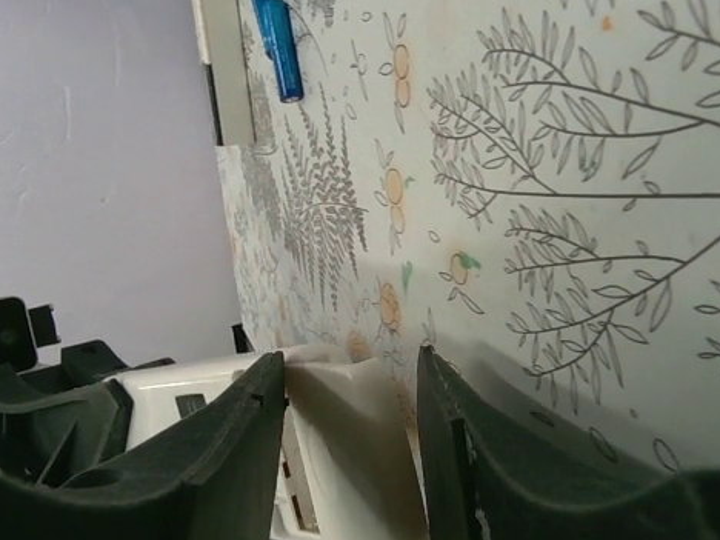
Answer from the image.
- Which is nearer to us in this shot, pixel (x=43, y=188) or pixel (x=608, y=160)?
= pixel (x=608, y=160)
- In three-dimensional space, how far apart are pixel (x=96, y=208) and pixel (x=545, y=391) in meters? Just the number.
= 0.638
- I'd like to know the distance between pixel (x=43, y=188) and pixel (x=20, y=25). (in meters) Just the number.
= 0.163
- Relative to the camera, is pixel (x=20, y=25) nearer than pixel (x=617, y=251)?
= No.
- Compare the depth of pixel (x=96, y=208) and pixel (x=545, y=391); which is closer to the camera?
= pixel (x=545, y=391)
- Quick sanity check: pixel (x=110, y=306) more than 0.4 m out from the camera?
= Yes.
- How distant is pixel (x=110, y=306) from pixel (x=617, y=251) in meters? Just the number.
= 0.673
